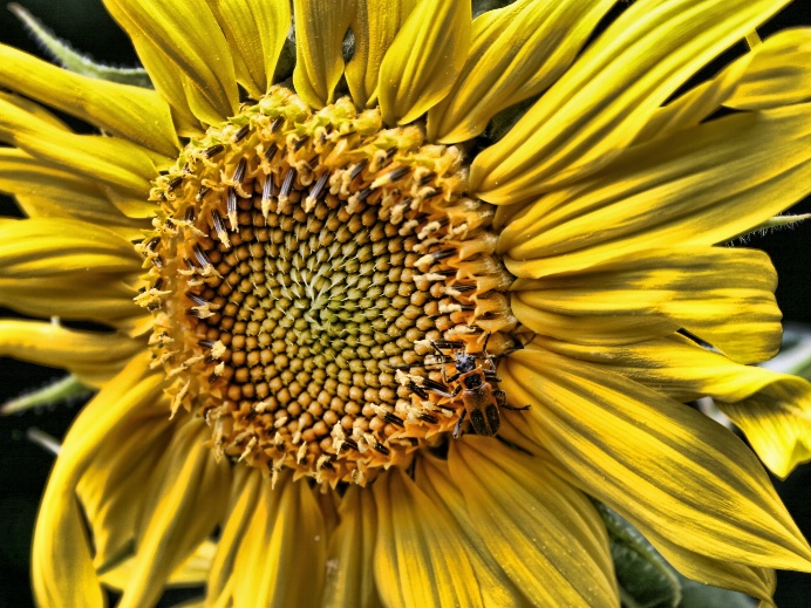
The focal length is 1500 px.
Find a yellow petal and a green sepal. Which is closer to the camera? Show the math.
Yellow petal: pixel (661, 301), depth ≈ 18.3 cm
Green sepal: pixel (75, 56), depth ≈ 20.8 cm
Compare the depths: 18.3 < 20.8
Closer: yellow petal
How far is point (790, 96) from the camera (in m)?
0.176
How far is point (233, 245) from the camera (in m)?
0.207
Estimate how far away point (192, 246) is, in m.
0.206
